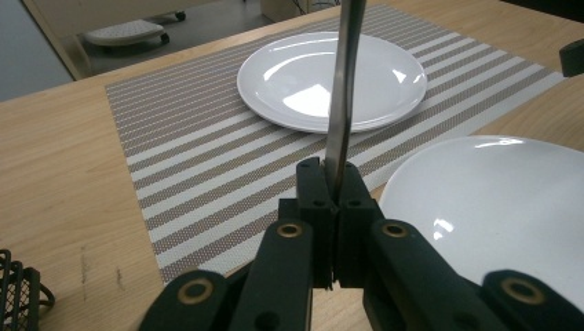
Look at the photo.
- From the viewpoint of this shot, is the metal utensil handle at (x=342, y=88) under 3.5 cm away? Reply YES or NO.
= NO.
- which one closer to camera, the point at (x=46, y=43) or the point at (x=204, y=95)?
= point at (x=204, y=95)
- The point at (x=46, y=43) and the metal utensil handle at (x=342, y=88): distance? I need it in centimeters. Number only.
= 147.1
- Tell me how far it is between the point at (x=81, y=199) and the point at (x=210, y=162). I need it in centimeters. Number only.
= 10.5
